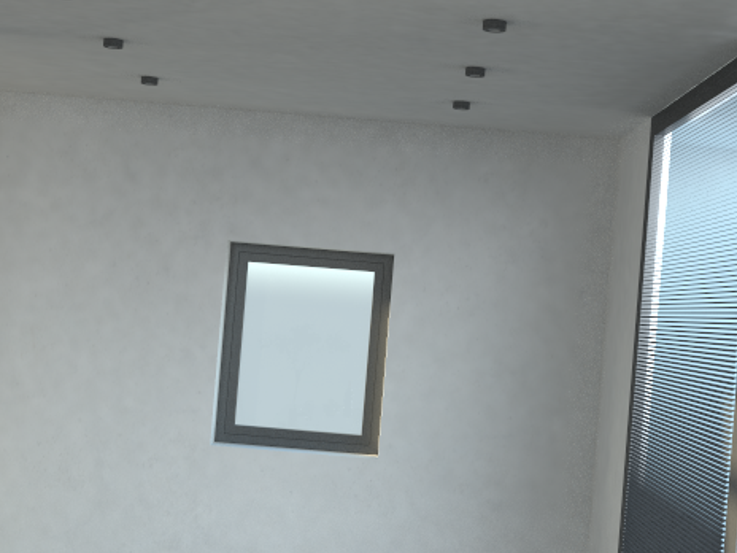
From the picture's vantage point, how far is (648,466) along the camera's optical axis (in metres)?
6.07

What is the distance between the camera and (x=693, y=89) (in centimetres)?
577

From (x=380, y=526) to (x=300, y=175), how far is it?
1.92 m

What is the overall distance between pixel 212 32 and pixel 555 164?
268cm

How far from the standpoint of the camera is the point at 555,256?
24.7ft

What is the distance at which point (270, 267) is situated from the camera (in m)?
7.75

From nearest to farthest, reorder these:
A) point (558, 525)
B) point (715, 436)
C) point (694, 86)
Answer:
point (715, 436) < point (694, 86) < point (558, 525)

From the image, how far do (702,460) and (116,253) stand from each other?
3.62 meters

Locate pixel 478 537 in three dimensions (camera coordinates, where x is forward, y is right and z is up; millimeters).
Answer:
(7497, 587, -1392)

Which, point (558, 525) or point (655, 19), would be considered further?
point (558, 525)

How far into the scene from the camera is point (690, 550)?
16.9 feet

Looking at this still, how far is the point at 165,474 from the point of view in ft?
24.6

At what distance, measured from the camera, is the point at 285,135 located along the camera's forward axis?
756 cm

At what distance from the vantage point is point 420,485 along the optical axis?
24.6ft

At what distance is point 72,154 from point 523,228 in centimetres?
245

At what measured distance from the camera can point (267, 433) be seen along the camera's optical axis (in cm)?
772

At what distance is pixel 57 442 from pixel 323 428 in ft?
4.69

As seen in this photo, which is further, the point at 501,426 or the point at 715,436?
the point at 501,426

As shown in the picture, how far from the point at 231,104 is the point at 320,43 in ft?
6.39

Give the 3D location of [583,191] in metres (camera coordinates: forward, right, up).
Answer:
(7.54, 1.15, 0.45)

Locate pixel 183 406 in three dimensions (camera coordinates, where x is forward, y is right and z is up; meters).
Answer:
(7.52, -0.99, -0.69)

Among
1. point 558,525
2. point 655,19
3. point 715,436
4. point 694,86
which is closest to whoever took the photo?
point 655,19

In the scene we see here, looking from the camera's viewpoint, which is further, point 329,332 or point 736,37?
point 329,332
